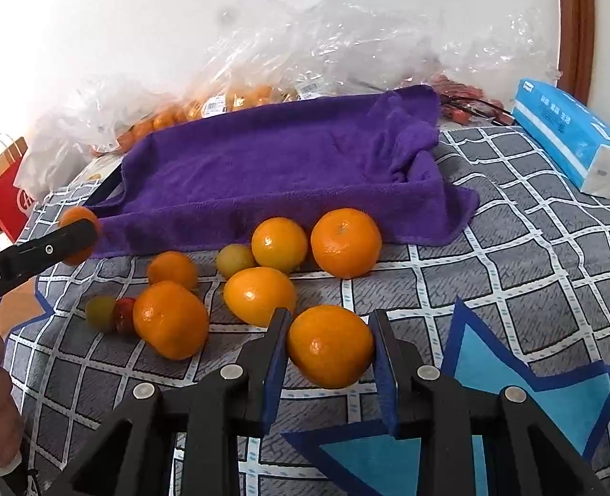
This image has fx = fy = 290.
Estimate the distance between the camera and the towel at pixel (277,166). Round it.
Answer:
Approx. 11 in.
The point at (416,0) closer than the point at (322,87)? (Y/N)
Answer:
Y.
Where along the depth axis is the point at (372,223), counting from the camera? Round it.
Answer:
Approx. 6 in.
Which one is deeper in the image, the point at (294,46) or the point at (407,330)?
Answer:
The point at (294,46).
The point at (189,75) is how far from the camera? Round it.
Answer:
Approx. 18 in.
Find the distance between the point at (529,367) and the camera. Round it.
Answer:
Approx. 4 in.
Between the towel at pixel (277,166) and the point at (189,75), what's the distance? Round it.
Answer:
Approx. 15 in.
